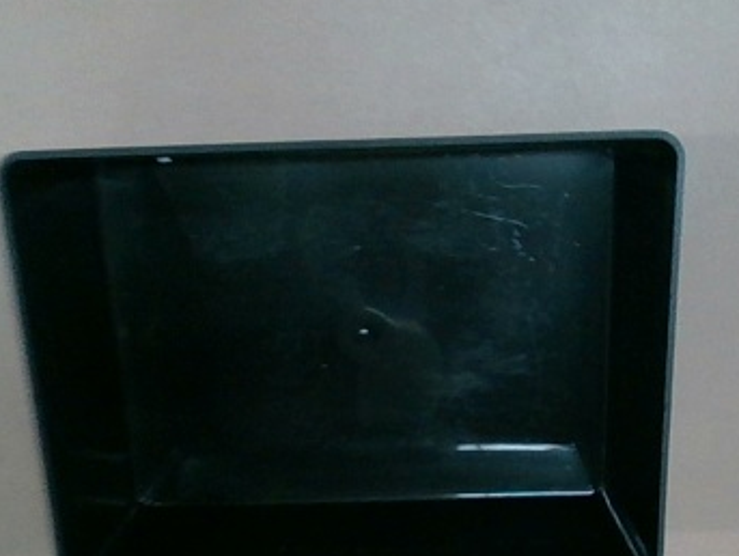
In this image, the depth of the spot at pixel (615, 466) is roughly 49 cm.
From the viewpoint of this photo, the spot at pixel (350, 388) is 52 cm away.
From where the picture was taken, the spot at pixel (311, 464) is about 53 cm away.
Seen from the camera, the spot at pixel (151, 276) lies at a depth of 51 cm.
